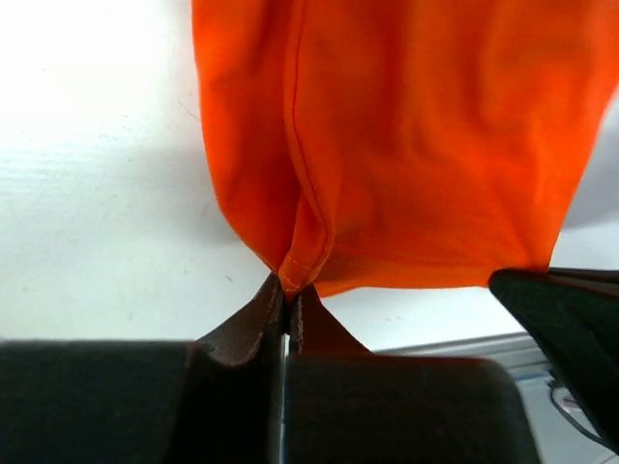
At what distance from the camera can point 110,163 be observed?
5.20 inches

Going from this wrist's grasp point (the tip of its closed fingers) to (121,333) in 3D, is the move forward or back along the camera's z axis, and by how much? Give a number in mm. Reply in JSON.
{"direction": "forward", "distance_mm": 38}

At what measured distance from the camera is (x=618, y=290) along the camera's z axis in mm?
138

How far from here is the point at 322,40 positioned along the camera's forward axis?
12.1cm

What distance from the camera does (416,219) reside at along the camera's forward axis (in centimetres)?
16.2

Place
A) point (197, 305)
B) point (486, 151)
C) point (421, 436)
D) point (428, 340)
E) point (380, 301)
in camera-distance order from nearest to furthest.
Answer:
1. point (421, 436)
2. point (486, 151)
3. point (197, 305)
4. point (380, 301)
5. point (428, 340)

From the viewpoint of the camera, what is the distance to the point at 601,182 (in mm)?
201

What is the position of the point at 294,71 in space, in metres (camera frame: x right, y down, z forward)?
(-0.004, -0.054, 0.124)

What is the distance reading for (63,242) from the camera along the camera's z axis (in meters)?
0.15

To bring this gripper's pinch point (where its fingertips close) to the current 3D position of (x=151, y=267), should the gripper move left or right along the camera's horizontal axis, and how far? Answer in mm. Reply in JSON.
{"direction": "left", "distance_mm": 63}

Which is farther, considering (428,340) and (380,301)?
(428,340)

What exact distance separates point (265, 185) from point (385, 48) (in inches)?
2.48

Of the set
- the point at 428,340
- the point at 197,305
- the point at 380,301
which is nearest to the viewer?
the point at 197,305

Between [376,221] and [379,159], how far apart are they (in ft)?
0.09

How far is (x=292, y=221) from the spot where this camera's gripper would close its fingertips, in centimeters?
2.3

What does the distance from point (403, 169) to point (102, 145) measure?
0.362 feet

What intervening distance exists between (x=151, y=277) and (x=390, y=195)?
0.11m

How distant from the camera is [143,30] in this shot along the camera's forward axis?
11.0cm

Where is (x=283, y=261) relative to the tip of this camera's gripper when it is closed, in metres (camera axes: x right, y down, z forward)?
(-0.003, -0.007, -0.004)

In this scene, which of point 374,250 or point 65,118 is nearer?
point 65,118

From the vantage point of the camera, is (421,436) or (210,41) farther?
(210,41)

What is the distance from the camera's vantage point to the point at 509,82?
0.14 meters

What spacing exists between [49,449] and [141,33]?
115 millimetres

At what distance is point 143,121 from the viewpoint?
0.412 ft

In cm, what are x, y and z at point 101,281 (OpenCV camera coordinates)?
(-9.0, 2.1, 16.4)

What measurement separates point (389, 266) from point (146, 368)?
0.487 feet

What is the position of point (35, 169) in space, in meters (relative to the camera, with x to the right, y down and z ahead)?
(-0.093, -0.022, 0.127)
